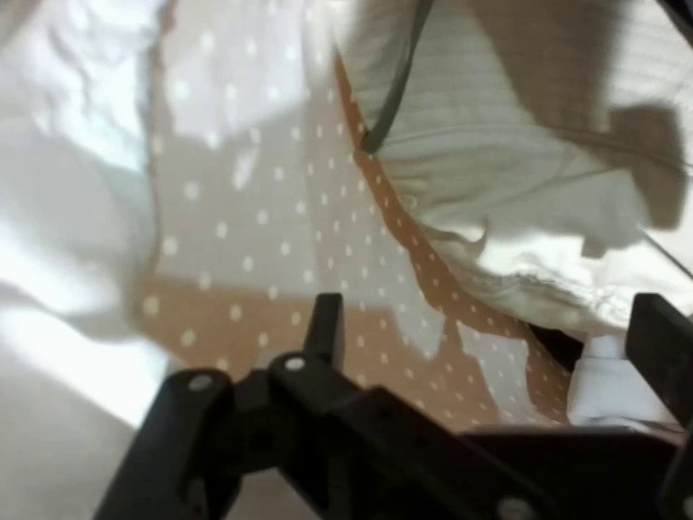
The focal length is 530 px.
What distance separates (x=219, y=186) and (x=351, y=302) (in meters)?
0.082

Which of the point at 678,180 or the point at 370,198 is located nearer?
the point at 678,180

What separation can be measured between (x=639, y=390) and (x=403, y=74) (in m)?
0.192

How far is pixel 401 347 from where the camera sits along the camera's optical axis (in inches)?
9.76

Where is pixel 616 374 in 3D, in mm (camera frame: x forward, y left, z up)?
(262, -139, -59)

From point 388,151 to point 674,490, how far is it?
6.82 inches

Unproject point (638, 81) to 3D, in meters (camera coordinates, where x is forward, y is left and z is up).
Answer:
(0.194, -0.112, 0.068)

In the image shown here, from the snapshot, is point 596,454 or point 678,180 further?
point 678,180

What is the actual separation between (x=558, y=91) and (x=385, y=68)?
0.223ft

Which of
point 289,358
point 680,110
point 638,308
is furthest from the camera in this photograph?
point 680,110

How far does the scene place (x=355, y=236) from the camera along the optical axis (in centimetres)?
23.4

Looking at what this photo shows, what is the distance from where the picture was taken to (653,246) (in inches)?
7.80

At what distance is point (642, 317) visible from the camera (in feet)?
0.479

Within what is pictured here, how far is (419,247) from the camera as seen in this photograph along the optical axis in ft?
0.892

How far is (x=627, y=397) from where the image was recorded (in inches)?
10.06

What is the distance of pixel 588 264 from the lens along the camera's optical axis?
0.674 feet

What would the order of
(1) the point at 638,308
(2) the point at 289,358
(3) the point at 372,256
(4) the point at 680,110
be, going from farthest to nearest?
(3) the point at 372,256 > (4) the point at 680,110 > (1) the point at 638,308 > (2) the point at 289,358

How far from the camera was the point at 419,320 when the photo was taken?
0.869 ft

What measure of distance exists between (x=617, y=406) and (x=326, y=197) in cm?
18.1

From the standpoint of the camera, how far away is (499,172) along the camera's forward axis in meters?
0.213

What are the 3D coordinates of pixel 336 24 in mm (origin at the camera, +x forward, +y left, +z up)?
(195, 3, 86)

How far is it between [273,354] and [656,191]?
15.7 centimetres

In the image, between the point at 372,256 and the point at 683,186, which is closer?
the point at 683,186
